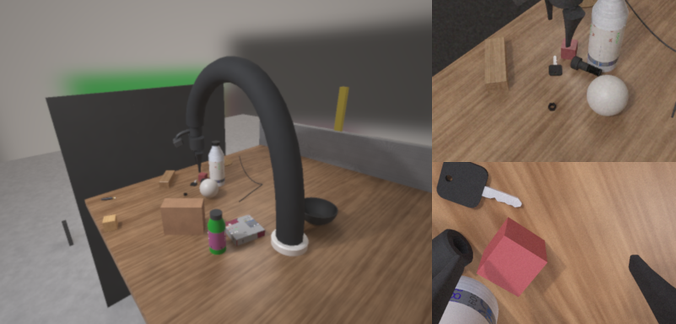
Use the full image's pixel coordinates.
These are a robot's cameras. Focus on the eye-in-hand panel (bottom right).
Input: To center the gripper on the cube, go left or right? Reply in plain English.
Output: Pretty sure it's left.
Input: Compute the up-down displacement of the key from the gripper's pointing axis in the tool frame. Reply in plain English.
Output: Target offset 0.027 metres up.
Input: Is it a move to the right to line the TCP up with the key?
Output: No
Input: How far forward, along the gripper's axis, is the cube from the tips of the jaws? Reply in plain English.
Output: 0.019 metres from the fingertips.
